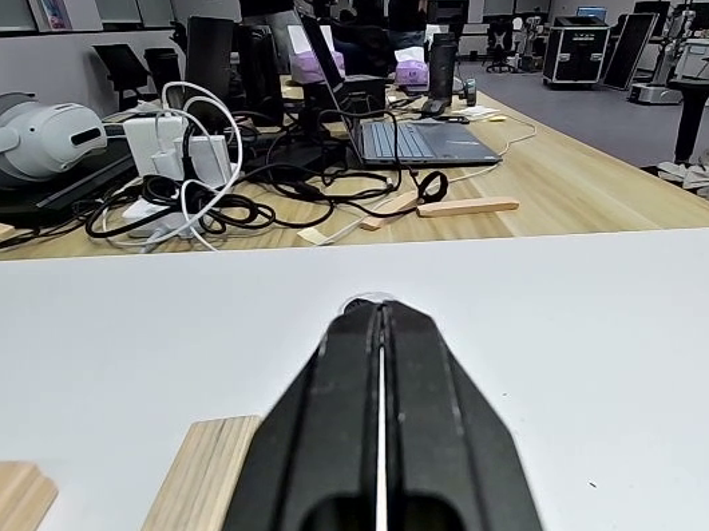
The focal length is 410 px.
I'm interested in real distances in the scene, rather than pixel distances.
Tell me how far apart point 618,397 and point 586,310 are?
92 millimetres

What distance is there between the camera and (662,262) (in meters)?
0.368

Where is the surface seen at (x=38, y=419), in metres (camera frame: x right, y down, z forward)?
(-0.189, 0.092, 0.251)

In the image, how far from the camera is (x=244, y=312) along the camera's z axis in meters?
0.336

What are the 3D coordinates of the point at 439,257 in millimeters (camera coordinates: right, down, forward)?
(85, -8, 402)

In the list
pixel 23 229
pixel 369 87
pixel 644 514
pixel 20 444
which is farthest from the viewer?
pixel 369 87

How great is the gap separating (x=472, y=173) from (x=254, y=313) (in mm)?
466

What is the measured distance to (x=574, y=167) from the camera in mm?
658

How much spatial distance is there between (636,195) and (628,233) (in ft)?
0.498

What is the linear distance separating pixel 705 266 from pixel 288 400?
0.445 metres

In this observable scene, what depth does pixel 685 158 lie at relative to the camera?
1.323 m

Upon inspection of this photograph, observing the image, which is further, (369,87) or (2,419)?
(369,87)

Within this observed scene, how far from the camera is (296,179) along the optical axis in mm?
647

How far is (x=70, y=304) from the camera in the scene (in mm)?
360

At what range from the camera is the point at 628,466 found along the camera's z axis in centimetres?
19.5

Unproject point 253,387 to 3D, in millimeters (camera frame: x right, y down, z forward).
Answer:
(-65, 79, 263)

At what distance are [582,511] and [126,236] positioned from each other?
1.666 feet

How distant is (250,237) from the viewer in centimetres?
48.1

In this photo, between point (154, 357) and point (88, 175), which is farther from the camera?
point (88, 175)

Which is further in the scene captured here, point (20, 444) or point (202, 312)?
point (202, 312)

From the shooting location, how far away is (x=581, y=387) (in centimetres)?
24.4

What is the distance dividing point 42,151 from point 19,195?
2.60 inches

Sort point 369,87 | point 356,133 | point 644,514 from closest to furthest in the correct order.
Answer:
point 644,514, point 356,133, point 369,87
